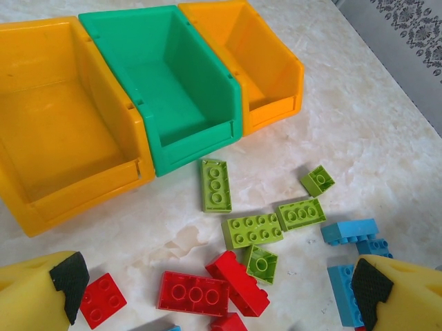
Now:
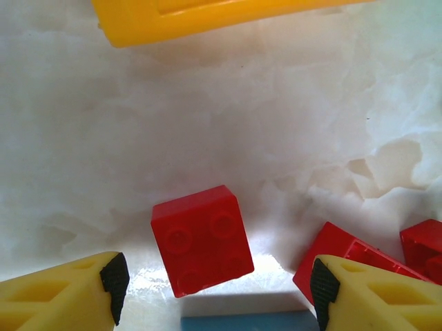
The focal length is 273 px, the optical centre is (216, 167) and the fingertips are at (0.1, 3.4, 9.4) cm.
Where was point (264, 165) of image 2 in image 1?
[124, 259]
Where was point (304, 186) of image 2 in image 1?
[147, 262]
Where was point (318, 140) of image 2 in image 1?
[146, 240]
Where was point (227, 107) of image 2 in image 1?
[101, 241]
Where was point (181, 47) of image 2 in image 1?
[73, 224]
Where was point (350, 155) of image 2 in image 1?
[164, 241]
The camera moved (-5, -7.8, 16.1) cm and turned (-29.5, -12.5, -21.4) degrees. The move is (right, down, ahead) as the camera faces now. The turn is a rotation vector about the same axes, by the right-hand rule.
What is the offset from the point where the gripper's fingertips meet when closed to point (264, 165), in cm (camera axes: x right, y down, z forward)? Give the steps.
Same point in image 1: (124, 259)
Lens distortion: small
Corrected for the turn = (124, 259) rotated by (29.5, 12.5, 21.4) degrees = (188, 89)
Parallax in x = 188 - 264 = -76 px
Pixels from centre = 188 - 216 = -28 px
Depth = (focal length × move right - pixels from centre × move ahead) / parallax = (273 × (-5) - (-28) × 16.1) / (-76) = (-1365 - (-450.8)) / (-76) = -914.2 / (-76) = 12.0 cm
Right of the camera = (x - centre x) × depth / focal length = (264 - 216) × 12.0 / 273 = 2.1 cm
Down from the camera = (y - centre y) × depth / focal length = (165 - 167) × 12.0 / 273 = -0.1 cm
Offset = (right, down, depth) - fingertips = (2.1, -0.1, 12.0) - (0.1, 3.4, 9.4) = (2.0, -3.5, 2.6) cm
Between the fingers? no
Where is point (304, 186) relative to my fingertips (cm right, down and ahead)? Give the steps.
Same point in image 1: (147, 262)
Lens distortion: small
Corrected for the turn = (147, 262) rotated by (29.5, 12.5, 21.4) degrees = (206, 100)
Parallax in x = 206 - 304 = -98 px
Pixels from centre = 206 - 216 = -10 px
Depth = (focal length × move right - pixels from centre × move ahead) / parallax = (273 × (-5) - (-10) × 16.1) / (-98) = (-1365 - (-161)) / (-98) = -1204 / (-98) = 12.3 cm
Right of the camera = (x - centre x) × depth / focal length = (304 - 216) × 12.3 / 273 = 4.0 cm
Down from the camera = (y - centre y) × depth / focal length = (186 - 167) × 12.3 / 273 = 0.9 cm
Offset = (right, down, depth) - fingertips = (4.0, 0.9, 12.3) - (0.1, 3.4, 9.4) = (3.9, -2.5, 2.9) cm
Between the fingers? no
